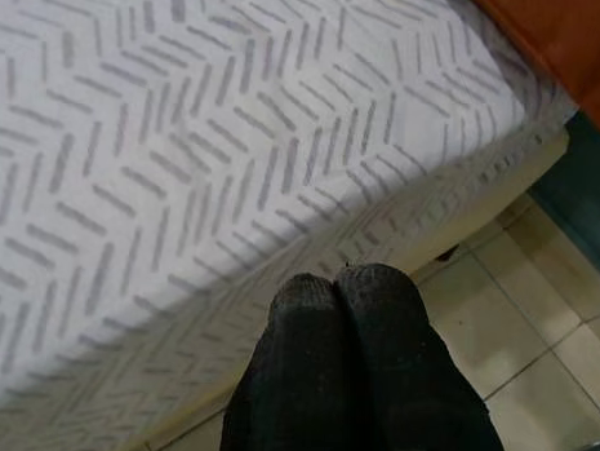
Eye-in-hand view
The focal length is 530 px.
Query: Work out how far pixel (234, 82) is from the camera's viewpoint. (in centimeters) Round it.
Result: 33 cm.
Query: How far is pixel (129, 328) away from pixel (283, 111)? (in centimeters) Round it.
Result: 16 cm.
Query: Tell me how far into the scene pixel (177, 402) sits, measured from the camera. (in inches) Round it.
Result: 17 in.
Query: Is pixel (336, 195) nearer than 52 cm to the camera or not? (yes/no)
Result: Yes.
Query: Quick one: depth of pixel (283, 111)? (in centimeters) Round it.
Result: 32 cm.
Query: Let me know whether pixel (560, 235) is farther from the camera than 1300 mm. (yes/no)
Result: No.
